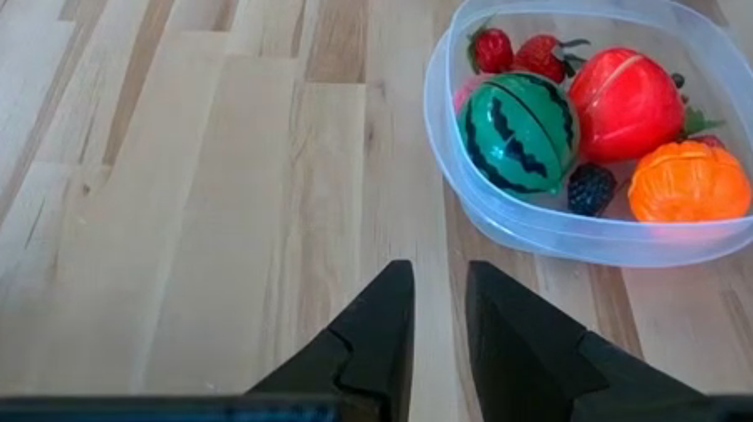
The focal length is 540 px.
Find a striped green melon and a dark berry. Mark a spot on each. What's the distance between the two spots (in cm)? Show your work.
Striped green melon: pixel (516, 120), depth ≈ 23.5 cm
Dark berry: pixel (590, 190), depth ≈ 26.4 cm
Gap across the image ≈ 5.2 cm
Depth gap = 26.4 − 23.5 = 2.9 cm
Total distance = √(gap across the image² + depth gap²) = √(5.2² + 2.9²) = 6.0 cm
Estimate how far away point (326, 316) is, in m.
0.250
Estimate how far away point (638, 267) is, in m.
0.272
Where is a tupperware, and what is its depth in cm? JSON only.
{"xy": [641, 22], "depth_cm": 37.9}
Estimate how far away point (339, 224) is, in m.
0.277
